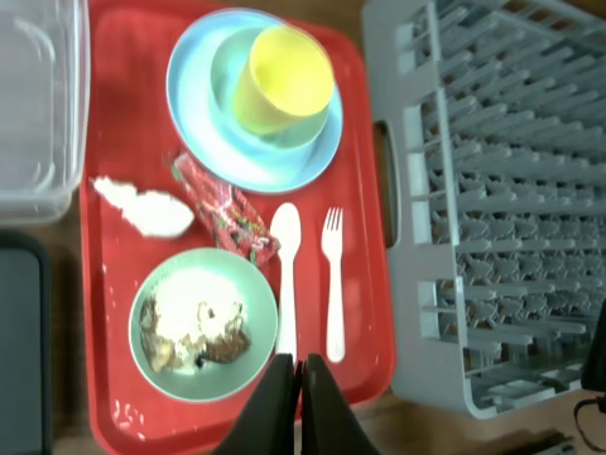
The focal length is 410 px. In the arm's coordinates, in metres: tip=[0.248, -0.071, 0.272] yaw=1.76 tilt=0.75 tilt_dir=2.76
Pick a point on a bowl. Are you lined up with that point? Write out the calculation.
Bowl: pixel (206, 386)
Going straight down, the gripper lands at: (149, 315)
Offset right in the picture ~ 0.049 m
Offset up in the picture ~ -0.059 m
Picture right, in the arm's axes = (cos(yaw), sin(yaw)) = (cos(1.76), sin(1.76)) = (-0.188, 0.982)
Picture up, in the arm's axes = (-sin(yaw), cos(yaw)) = (-0.982, -0.188)
Move = offset right * picture right + offset up * picture up = 0.049 * (-0.188, 0.982) + (-0.059) * (-0.982, -0.188) = (0.049, 0.059) m
Target = tip + move = (0.248, -0.071) + (0.049, 0.059) = (0.297, -0.012) m
Length of the move = sqrt(0.049**2 + 0.059**2) = 0.077 m
Lined up (within 0.02 m)? 0.077 >= 0.02, so no
